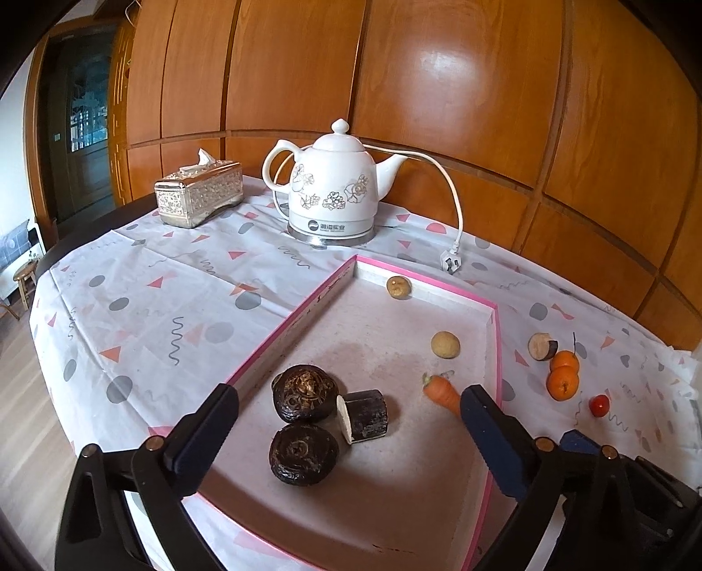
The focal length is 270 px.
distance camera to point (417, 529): 0.124 meters
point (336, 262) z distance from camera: 0.359 meters
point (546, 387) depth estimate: 0.233 meters
